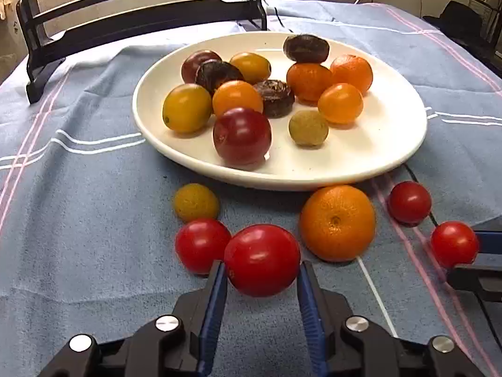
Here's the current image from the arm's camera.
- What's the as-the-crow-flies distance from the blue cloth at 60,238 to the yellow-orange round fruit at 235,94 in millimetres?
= 162
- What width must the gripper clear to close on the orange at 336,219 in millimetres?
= 42
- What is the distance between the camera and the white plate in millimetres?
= 228
